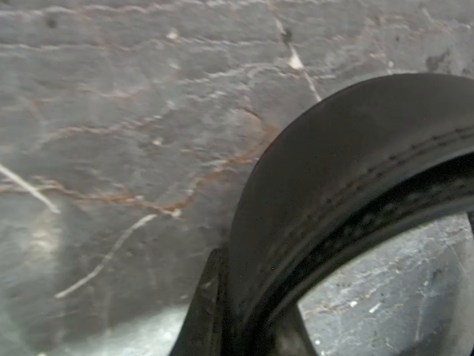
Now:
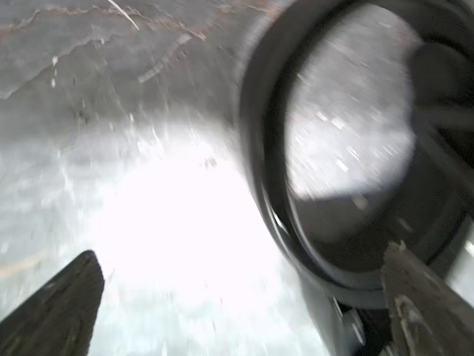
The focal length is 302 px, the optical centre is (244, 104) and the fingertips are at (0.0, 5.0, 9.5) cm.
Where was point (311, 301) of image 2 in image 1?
out of view
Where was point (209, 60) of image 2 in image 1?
[186, 248]
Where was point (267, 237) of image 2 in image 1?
out of view
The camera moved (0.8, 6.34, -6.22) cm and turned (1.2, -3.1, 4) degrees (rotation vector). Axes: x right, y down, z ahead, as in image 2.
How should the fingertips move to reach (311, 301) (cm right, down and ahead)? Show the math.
Same point in image 1: out of view, so can't triangulate
Depth by eye ≈ 18.7 cm
Right of the camera ≈ 4.2 cm
Down from the camera ≈ 11.4 cm
Offset = (right, down, depth) - fingertips = (4.2, 11.4, 18.7) - (0.0, 5.0, 9.5) = (4.2, 6.4, 9.2) cm
Between the fingers? no
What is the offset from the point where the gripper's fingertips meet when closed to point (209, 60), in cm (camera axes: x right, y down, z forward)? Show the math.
Same point in image 1: (186, 248)
Lens distortion: small
Without the rotation = (186, 248) rotated by (-1.2, 3.1, -4) degrees = (213, 258)
Disparity in y = 258 - 60 = 198 px
Pixels from centre = 258 - 104 = 154 px
Depth = (focal length × move down - pixels from centre × move ahead) / disparity = (302 × 6.34 - 154 × (-6.22)) / 198 = (1914.68 - (-957.88)) / 198 = 2872.56 / 198 = 14.5 cm
Right of the camera = (x - centre x) × depth / focal length = (209 - 244) × 14.5 / 302 = -1.7 cm
Down from the camera = (y - centre y) × depth / focal length = (60 - 104) × 14.5 / 302 = -2.1 cm
Offset = (right, down, depth) - fingertips = (-1.7, -2.1, 14.5) - (0.0, 5.0, 9.5) = (-1.7, -7.1, 5.0) cm
Between the fingers? no
